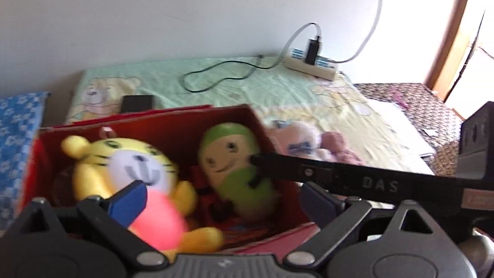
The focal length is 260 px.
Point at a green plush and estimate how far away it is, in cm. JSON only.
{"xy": [227, 146], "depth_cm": 30.3}
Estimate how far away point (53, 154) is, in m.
0.292
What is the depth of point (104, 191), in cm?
22.4
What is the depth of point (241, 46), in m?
0.746
